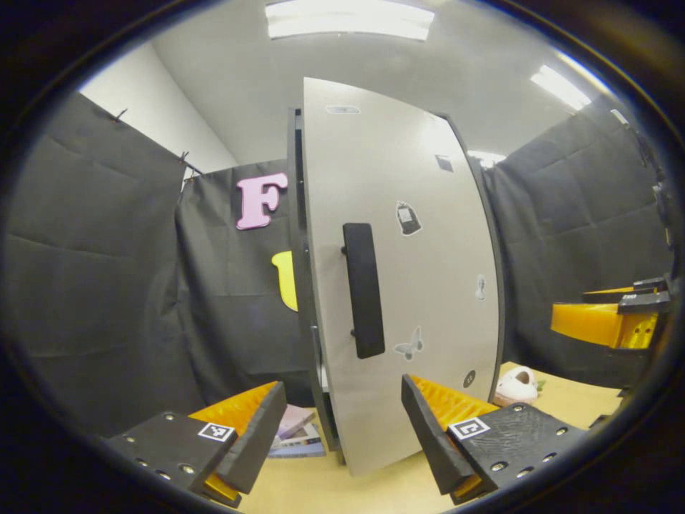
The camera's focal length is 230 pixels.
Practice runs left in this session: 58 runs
Input: Give me the depth of the cabinet at pixel (x=295, y=215). (Unit: millimetres)
Output: Looks like 375 millimetres.
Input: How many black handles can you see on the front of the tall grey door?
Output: One handle
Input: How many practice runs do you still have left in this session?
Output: 58 runs
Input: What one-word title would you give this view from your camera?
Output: Cabinet
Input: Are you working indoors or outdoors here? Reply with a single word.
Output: Indoors
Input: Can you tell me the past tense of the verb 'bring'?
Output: The past tense of 'bring' is 'brought'.
